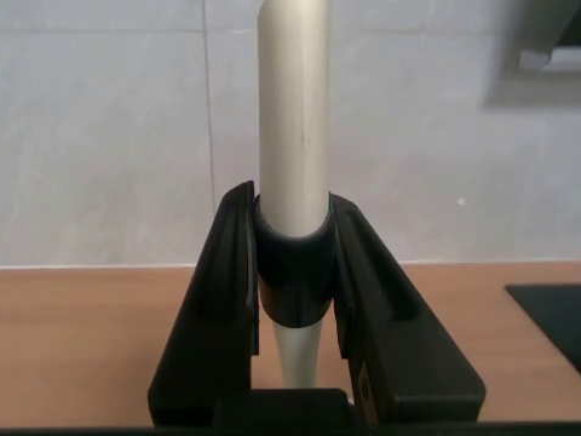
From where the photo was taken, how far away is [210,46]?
0.572 meters

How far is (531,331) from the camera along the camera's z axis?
2.199ft

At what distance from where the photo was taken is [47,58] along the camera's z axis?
54.7 cm

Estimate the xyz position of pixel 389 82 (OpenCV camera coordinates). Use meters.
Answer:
(0.155, -0.214, 0.634)

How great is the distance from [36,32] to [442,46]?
0.599m

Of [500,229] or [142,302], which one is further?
[500,229]

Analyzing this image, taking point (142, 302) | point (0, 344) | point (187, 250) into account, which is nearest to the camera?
point (0, 344)

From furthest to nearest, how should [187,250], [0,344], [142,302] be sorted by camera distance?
1. [187,250]
2. [142,302]
3. [0,344]

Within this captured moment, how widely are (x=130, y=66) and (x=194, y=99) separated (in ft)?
0.345

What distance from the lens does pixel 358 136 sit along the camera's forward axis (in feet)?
2.215

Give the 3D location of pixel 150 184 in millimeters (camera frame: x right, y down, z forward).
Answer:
(-246, -58, 672)

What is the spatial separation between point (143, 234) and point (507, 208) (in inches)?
28.18

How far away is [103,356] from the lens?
516 millimetres

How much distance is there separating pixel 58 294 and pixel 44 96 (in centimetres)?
31.5

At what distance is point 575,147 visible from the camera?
74.8 cm

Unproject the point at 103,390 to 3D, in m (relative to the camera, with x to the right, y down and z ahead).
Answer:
(-0.236, 0.218, 0.472)

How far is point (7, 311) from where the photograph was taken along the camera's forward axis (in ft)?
1.846

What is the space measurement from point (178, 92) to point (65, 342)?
40.5 cm

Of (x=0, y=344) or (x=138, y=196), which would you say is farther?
(x=138, y=196)

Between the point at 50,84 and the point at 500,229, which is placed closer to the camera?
the point at 50,84

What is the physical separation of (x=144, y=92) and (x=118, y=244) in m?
0.299

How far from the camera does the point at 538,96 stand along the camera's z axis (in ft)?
2.237

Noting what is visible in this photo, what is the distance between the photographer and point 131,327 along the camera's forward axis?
56.7 centimetres
